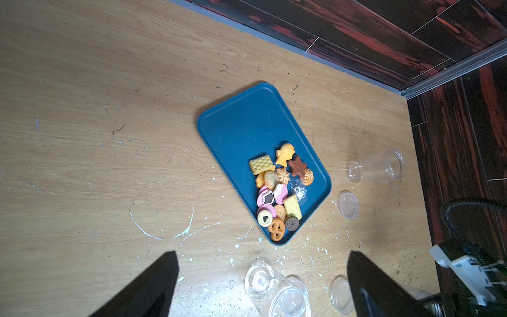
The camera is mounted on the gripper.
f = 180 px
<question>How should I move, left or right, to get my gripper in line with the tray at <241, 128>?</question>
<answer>Left, judging by the image.</answer>
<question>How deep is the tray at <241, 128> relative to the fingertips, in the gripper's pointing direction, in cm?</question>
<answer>I'd say 32.0 cm.</answer>
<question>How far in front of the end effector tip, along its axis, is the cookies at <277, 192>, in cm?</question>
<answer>23.5 cm along the approach axis.</answer>
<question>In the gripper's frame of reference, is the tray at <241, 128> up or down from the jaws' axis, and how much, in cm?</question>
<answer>The TCP, moving up or down in gripper coordinates to center on the tray at <241, 128>, needs to go 3.1 cm down.</answer>
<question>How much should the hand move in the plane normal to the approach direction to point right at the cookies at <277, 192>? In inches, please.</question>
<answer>It's 1.4 in right and 5.2 in down in the gripper's frame.</answer>
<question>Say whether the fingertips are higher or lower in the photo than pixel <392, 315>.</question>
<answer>The fingertips are higher in the photo.</answer>
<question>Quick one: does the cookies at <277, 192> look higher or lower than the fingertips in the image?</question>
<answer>The cookies at <277, 192> is higher in the image.</answer>
